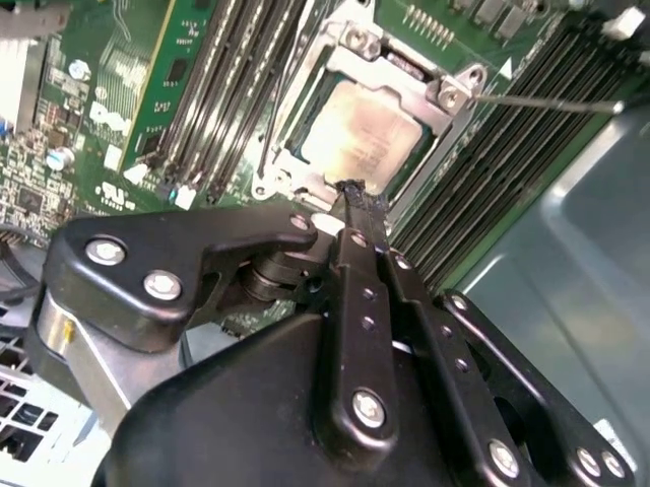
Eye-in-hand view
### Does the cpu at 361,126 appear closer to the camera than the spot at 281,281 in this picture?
no

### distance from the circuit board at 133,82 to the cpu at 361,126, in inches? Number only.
4.0

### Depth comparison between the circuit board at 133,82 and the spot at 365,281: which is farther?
circuit board at 133,82

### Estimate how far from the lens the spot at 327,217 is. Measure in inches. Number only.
5.5

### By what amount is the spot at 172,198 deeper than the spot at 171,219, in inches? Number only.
4.1

